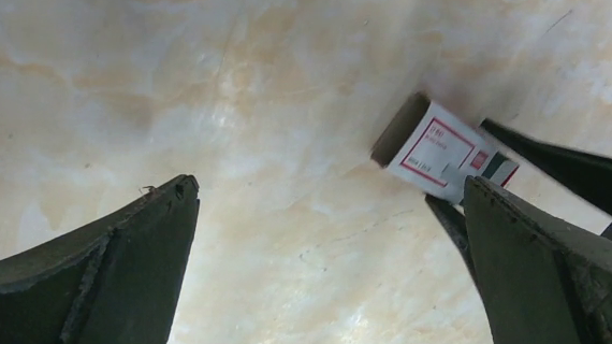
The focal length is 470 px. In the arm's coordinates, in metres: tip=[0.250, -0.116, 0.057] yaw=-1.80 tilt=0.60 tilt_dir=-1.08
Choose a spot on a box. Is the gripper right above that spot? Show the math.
Box: pixel (431, 149)
Going straight down, the gripper lands at: (274, 125)
Error right in the picture ≈ 0.074 m
Error up in the picture ≈ -0.027 m
Picture right, in the arm's axes = (cos(yaw), sin(yaw)) = (cos(-1.80), sin(-1.80)) = (-0.227, -0.974)
Picture up, in the arm's axes = (-sin(yaw), cos(yaw)) = (0.974, -0.227)
Move = error right × picture right + error up × picture up = 0.074 × (-0.227, -0.974) + (-0.027) × (0.974, -0.227) = (-0.043, -0.066) m
New position = tip + move = (0.250, -0.116) + (-0.043, -0.066) = (0.207, -0.182) m
Distance to move = √((-0.043)² + (-0.066)²) = 0.079 m
Lined up (within 0.02 m)? 0.079 ≥ 0.02, so no
